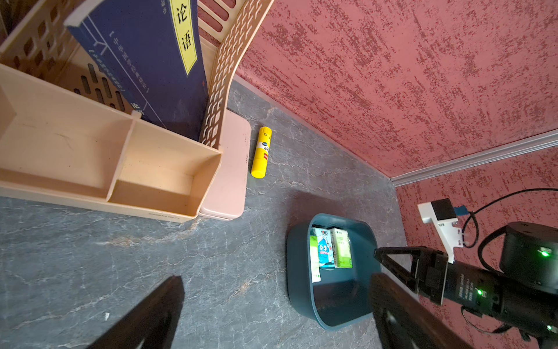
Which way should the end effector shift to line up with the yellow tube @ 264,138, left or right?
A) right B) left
B
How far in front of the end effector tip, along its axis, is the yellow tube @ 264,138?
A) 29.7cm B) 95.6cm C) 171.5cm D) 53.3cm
A
